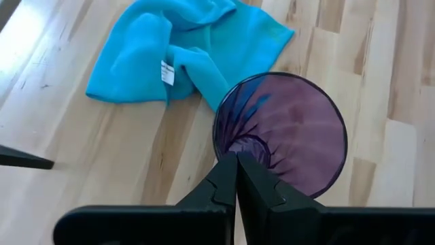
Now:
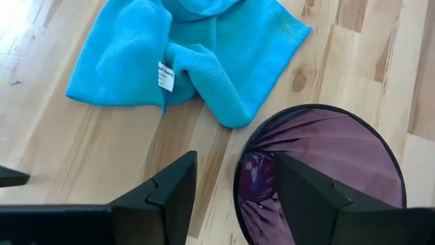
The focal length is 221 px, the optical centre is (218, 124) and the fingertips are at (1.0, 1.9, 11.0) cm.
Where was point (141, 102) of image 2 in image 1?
[147, 98]
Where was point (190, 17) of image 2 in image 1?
[188, 26]
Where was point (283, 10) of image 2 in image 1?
[268, 17]
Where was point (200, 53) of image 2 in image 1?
[195, 52]
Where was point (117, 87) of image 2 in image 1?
[128, 85]
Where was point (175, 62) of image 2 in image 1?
[174, 60]
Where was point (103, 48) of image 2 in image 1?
[116, 53]
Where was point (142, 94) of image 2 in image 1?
[148, 90]
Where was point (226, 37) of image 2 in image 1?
[220, 41]
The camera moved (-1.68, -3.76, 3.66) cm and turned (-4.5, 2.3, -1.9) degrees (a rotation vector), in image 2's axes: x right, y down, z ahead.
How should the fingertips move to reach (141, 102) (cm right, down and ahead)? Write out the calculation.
Match in image 1: (147, 98)
Lens distortion: small
Without the rotation = (147, 98) rotated by (4.5, -2.3, 1.9) degrees = (137, 77)
Shift in y = 77 − 102 = -25 px
Pixels from centre = 77 − 124 = -47 px
Depth = (focal length × move down − pixels from centre × move ahead) / shift = (221 × (-3.76) − (-47) × 3.66) / (-25) = (-830.96 − (-172.02)) / (-25) = -658.94 / (-25) = 26.4 cm
Right of the camera ≈ -9.4 cm
Down from the camera ≈ -2.6 cm
From the fingertips = (right, down, depth) − fingertips = (-9.4, -2.6, 26.4) − (1.0, 1.9, 11.0) = (-10.4, -4.5, 15.4) cm
Between the fingers? no
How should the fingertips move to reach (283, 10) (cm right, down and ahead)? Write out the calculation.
Match in image 1: (268, 17)
Lens distortion: small
Without the rotation = (268, 17) rotated by (4.5, -2.3, 1.9) degrees = (265, -3)
Shift in x = 265 − 283 = -18 px
Pixels from centre = 265 − 218 = 47 px
Depth = (focal length × move right − pixels from centre × move ahead) / shift = (221 × (-1.68) − 47 × 3.66) / (-18) = (-371.28 − 172.02) / (-18) = -543.3 / (-18) = 30.2 cm
Right of the camera = (x − centre x) × depth / focal length = (283 − 218) × 30.2 / 221 = 8.9 cm
Down from the camera = (y − centre y) × depth / focal length = (10 − 124) × 30.2 / 221 = -15.6 cm
From the fingertips = (right, down, depth) − fingertips = (8.9, -15.6, 30.2) − (1.0, 1.9, 11.0) = (7.9, -17.5, 19.2) cm
Between the fingers? no
